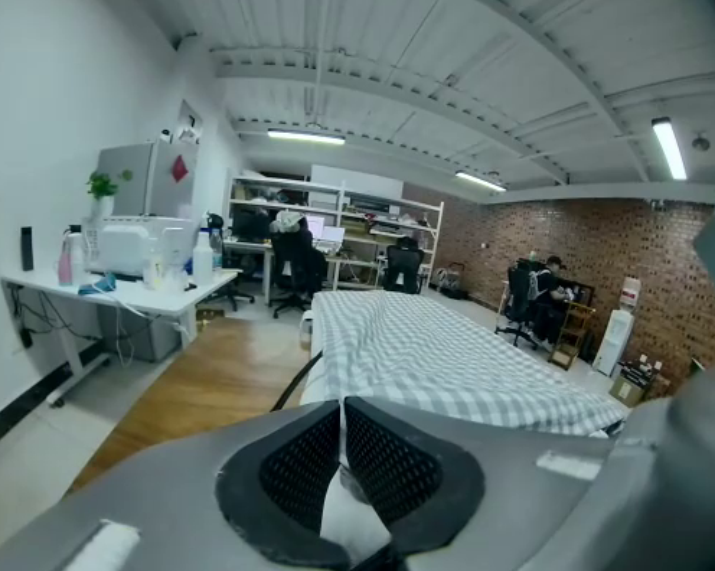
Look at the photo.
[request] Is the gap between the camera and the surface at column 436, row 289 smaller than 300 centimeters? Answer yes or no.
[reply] No.
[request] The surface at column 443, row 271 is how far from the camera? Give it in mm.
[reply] From the viewpoint of this photo, the surface at column 443, row 271 is 5353 millimeters away.
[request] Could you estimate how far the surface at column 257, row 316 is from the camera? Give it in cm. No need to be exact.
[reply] In this image, the depth of the surface at column 257, row 316 is roughly 227 centimeters.
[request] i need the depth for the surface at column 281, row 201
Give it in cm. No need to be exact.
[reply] The depth of the surface at column 281, row 201 is 339 centimeters.
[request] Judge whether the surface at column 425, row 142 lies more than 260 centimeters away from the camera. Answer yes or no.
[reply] Yes.
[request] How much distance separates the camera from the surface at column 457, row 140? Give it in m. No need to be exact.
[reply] From the lens, the surface at column 457, row 140 is about 2.94 meters away.
